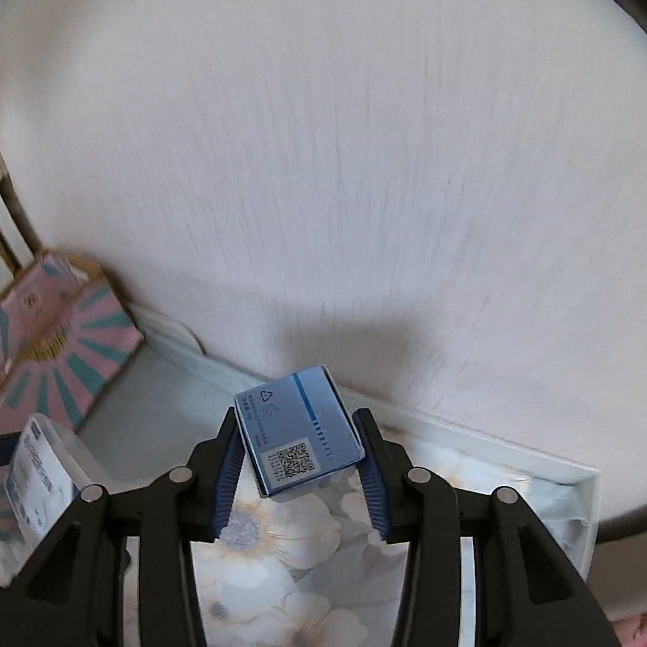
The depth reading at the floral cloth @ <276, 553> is eight inches.
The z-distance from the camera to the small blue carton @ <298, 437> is four inches.
